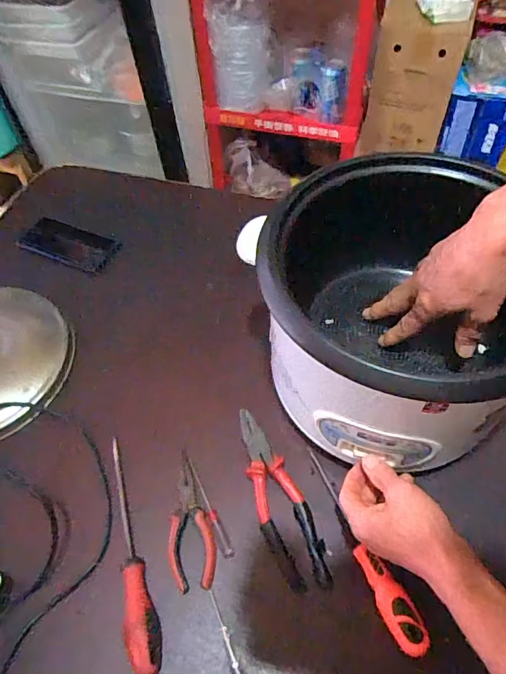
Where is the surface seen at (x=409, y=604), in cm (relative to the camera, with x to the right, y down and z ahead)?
(15.3, 26.2, 46.4)

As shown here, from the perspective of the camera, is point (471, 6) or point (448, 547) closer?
point (448, 547)

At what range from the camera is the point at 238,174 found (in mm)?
1526

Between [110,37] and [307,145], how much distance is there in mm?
610

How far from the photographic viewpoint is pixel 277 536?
52.4 centimetres

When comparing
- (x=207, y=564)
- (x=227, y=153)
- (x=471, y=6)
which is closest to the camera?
(x=207, y=564)

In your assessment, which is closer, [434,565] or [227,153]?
[434,565]

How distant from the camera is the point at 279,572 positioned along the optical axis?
508 mm

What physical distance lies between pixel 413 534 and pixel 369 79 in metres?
1.172

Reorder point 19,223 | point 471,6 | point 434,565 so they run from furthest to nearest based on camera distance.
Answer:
1. point 471,6
2. point 19,223
3. point 434,565

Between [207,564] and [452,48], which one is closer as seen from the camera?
[207,564]

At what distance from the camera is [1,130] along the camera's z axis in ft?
4.579

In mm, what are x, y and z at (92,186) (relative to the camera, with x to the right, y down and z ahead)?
(-284, -267, 836)

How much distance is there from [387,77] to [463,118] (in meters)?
0.220

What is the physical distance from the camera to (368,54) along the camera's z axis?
3.863ft

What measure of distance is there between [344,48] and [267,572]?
1204mm

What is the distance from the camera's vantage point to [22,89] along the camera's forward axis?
1316 mm

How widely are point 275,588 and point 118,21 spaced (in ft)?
4.128

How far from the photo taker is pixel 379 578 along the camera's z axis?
0.479 meters

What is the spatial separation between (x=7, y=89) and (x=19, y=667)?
140.3cm

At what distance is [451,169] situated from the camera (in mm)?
514

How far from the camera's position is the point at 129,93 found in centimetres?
129.7

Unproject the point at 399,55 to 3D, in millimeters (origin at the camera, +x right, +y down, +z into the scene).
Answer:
(356, -684, 1148)
